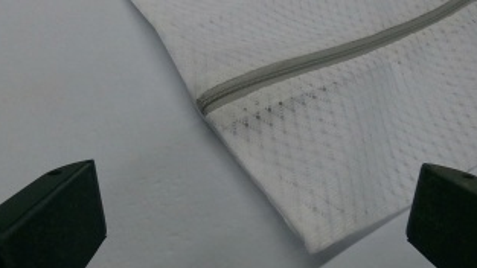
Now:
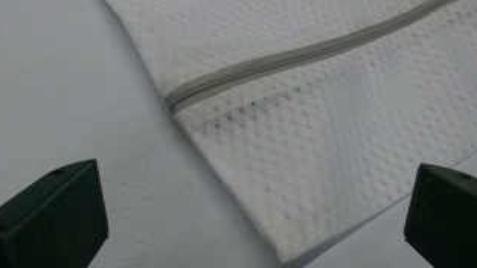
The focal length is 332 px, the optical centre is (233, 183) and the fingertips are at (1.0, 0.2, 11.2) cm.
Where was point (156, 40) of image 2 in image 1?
[187, 46]
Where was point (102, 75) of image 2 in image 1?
[138, 80]
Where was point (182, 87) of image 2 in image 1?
[212, 90]
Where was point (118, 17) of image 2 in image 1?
[152, 26]
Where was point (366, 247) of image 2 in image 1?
[394, 240]
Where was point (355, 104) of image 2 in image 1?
[382, 101]
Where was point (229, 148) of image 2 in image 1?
[258, 146]
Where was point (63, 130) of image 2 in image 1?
[103, 132]
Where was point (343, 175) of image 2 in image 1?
[370, 171]
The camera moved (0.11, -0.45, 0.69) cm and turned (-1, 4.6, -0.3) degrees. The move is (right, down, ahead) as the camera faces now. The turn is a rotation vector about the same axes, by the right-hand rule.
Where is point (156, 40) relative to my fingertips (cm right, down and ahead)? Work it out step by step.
Same point in image 1: (187, 46)
Lens distortion: small
With the camera's turn undone = (187, 46) rotated by (1, -4.6, 0.3) degrees = (160, 37)
Disparity in x = 160 − 156 = 4 px, too small to triangulate
Estimated depth ≈ 18.2 cm
Right of the camera = (x − centre x) × depth / focal length = (156 − 233) × 18.2 / 332 = -4.2 cm
Down from the camera = (y − centre y) × depth / focal length = (40 − 183) × 18.2 / 332 = -7.8 cm
Offset = (right, down, depth) − fingertips = (-4.2, -7.8, 18.2) − (1.0, 0.2, 11.2) = (-5.2, -8.0, 7.0) cm
If I closed now, would that point be between the fingertips? no
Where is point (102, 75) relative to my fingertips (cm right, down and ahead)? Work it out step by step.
Same point in image 1: (138, 80)
Lens distortion: small
With the camera's turn undone = (138, 80) rotated by (1, -4.6, 0.3) degrees = (108, 70)
Disparity in x = 108 − 102 = 6 px, too small to triangulate
Estimated depth ≈ 17.0 cm
Right of the camera = (x − centre x) × depth / focal length = (102 − 233) × 17.0 / 332 = -6.7 cm
Down from the camera = (y − centre y) × depth / focal length = (75 − 183) × 17.0 / 332 = -5.5 cm
Offset = (right, down, depth) − fingertips = (-6.7, -5.5, 17.0) − (1.0, 0.2, 11.2) = (-7.7, -5.7, 5.8) cm
If I closed now, would that point be between the fingertips? no
